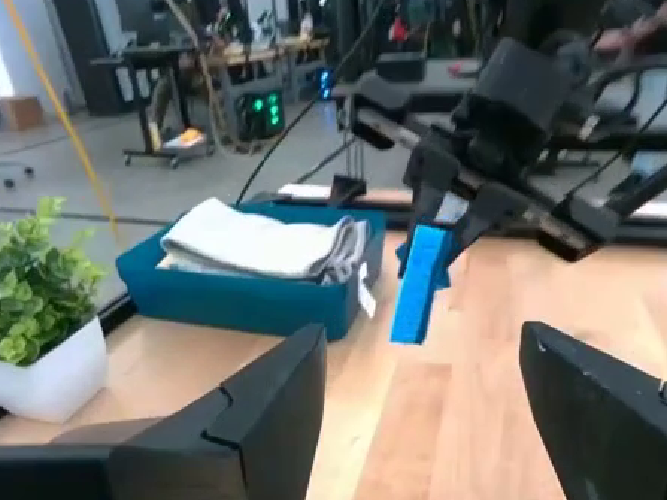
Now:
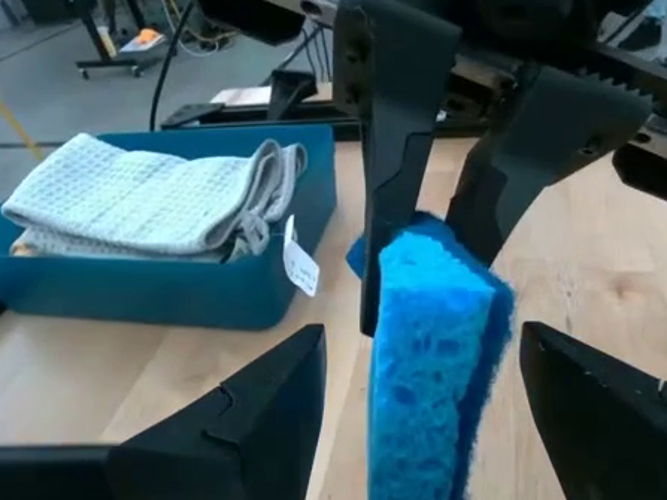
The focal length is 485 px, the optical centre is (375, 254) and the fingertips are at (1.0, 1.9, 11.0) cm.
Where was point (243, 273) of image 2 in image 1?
[329, 295]
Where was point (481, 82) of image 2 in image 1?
[474, 187]
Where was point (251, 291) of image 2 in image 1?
[331, 310]
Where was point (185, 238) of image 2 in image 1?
[295, 268]
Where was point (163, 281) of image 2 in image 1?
[269, 297]
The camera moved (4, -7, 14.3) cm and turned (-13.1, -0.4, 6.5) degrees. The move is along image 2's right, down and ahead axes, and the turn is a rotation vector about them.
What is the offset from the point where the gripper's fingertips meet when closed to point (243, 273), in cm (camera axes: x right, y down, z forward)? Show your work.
Same point in image 1: (329, 295)
Lens distortion: small
Corrected for the turn = (329, 295) rotated by (13.1, 0.4, -6.5) degrees = (331, 189)
Disparity in x = 331 - 243 = 88 px
Pixels from centre = 331 - 375 = -44 px
Depth = (focal length * move right - pixels from centre * move ahead) / disparity = (485 * 4 - (-44) * 14.3) / 88 = (1940 - (-629.2)) / 88 = 2569.2 / 88 = 29.2 cm
Right of the camera = (x - centre x) * depth / focal length = (243 - 375) * 29.2 / 485 = -7.9 cm
Down from the camera = (y - centre y) * depth / focal length = (273 - 254) * 29.2 / 485 = 1.1 cm
From the fingertips = (right, down, depth) - fingertips = (-7.9, 1.1, 29.2) - (1.0, 1.9, 11.0) = (-8.9, -0.8, 18.2) cm
Between the fingers? no
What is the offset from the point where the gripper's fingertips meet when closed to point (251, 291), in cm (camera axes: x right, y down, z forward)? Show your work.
Same point in image 1: (331, 310)
Lens distortion: small
Corrected for the turn = (331, 310) rotated by (13.1, 0.4, -6.5) degrees = (335, 203)
Disparity in y = 203 - 291 = -88 px
Pixels from centre = 203 - 254 = -51 px
Depth = (focal length * move down - pixels from centre * move ahead) / disparity = (485 * (-7) - (-51) * 14.3) / (-88) = (-3395 - (-729.3)) / (-88) = -2665.7 / (-88) = 30.3 cm
Right of the camera = (x - centre x) * depth / focal length = (251 - 375) * 30.3 / 485 = -7.7 cm
Down from the camera = (y - centre y) * depth / focal length = (291 - 254) * 30.3 / 485 = 2.3 cm
From the fingertips = (right, down, depth) - fingertips = (-7.7, 2.3, 30.3) - (1.0, 1.9, 11.0) = (-8.7, 0.4, 19.3) cm
Between the fingers? no
